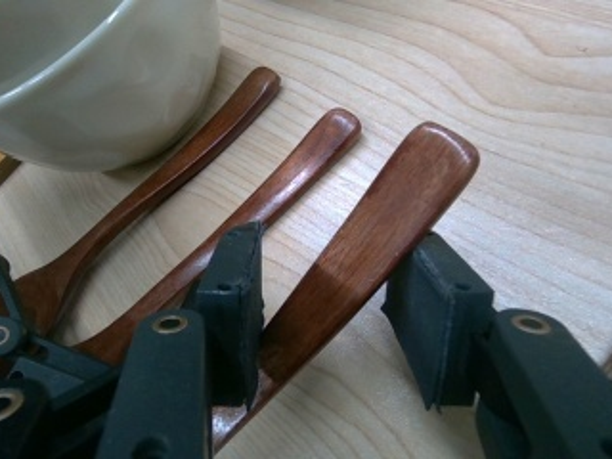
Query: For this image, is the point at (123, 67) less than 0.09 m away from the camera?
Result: no
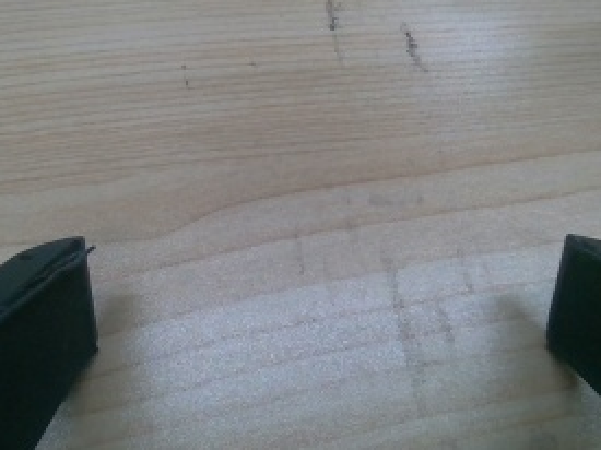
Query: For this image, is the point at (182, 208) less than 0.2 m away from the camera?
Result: yes
